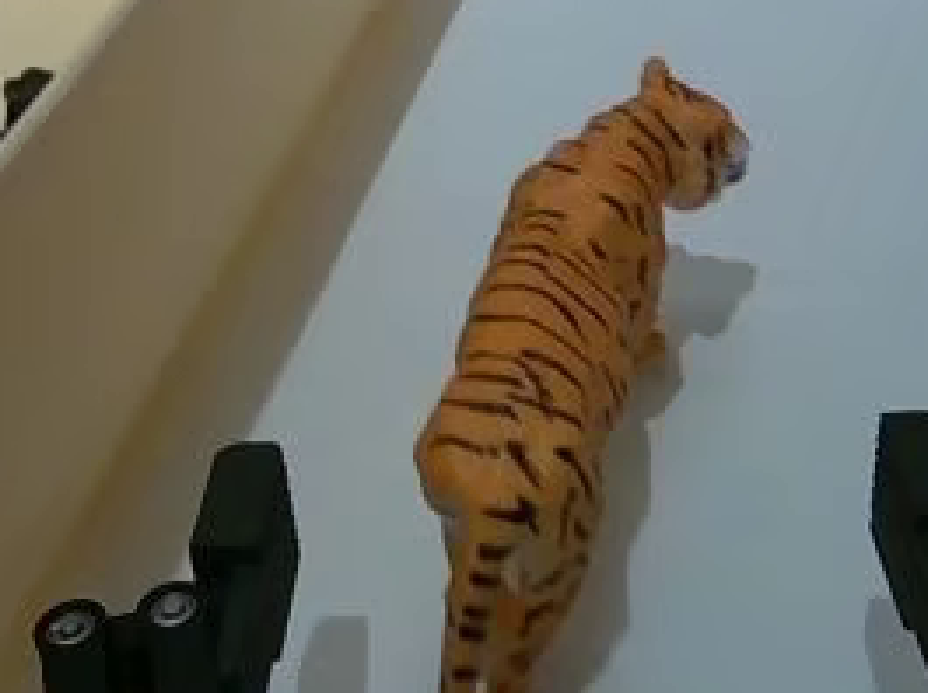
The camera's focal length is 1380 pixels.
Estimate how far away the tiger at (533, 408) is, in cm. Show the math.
True size: about 2.2 cm
Edge pixels: (447, 378), (609, 436)
Size in pixels = sqrt((609 - 447)^2 + (436 - 378)^2) = 172 px
Depth = focal length * true size / size in pixels = 1380 * 2.2 / 172 = 17.7 cm
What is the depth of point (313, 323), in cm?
24.6
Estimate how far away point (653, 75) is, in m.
0.220
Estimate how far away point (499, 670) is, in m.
0.173
